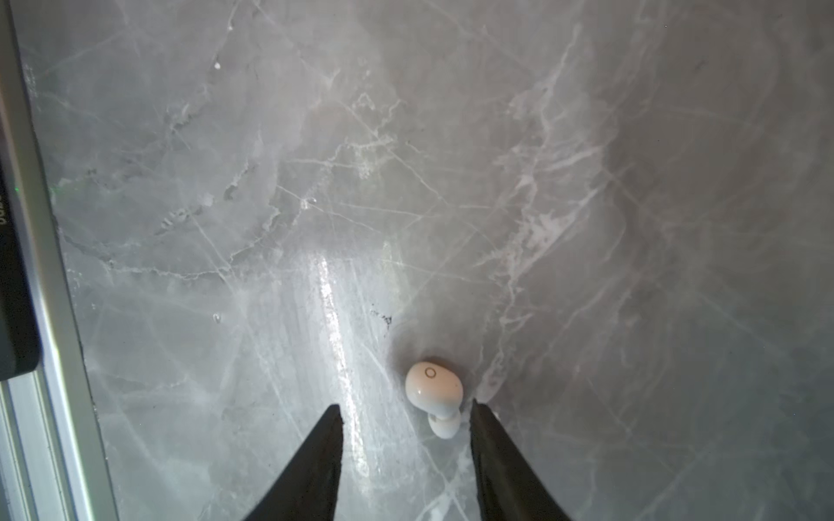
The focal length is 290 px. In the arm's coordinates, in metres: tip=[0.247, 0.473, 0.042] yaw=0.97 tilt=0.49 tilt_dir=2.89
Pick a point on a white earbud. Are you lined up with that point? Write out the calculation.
White earbud: at (432, 384)
Spot straight below the gripper: (414, 405)
Gap right in the image ≈ 0.006 m
Gap up in the image ≈ 0.007 m
Image right, in the arm's axes = (cos(yaw), sin(yaw)) = (cos(0.97), sin(0.97)) = (0.565, 0.825)
Image up, in the arm's axes = (-sin(yaw), cos(yaw)) = (-0.825, 0.565)
Move = gap right * image right + gap up * image up = 0.006 * (0.565, 0.825) + 0.007 * (-0.825, 0.565) = (-0.002, 0.009) m
Target = tip + move = (0.247, 0.473) + (-0.002, 0.009) = (0.245, 0.482) m
Length of the move = sqrt((-0.002)^2 + 0.009^2) = 0.009 m
Lined up (within 0.02 m)? 0.009 < 0.02, so yes
